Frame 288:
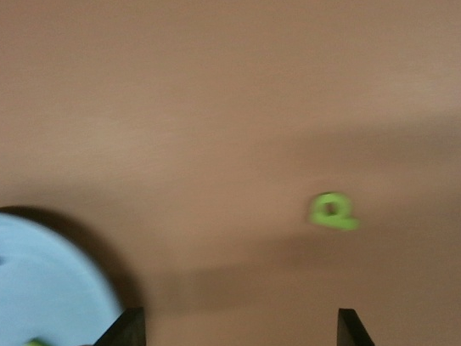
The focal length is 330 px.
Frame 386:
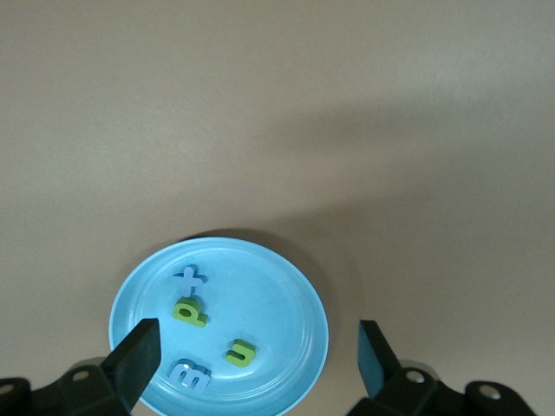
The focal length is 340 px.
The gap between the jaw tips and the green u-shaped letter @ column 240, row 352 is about 0.176 m.
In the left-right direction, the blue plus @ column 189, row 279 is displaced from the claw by 0.073 m to the left.
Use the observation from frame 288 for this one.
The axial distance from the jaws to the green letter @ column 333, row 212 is 0.088 m.
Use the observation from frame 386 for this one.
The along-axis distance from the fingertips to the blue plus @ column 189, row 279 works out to 0.142 m.
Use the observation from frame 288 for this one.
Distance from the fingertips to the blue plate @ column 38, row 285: 0.196 m.
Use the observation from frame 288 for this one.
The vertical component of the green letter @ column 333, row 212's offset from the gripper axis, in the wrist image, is 0.048 m up.
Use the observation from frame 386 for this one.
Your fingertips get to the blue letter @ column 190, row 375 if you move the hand 0.077 m to the left, 0.112 m down and 0.153 m forward.
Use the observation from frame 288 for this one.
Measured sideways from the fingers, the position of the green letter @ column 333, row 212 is 0.064 m to the right.
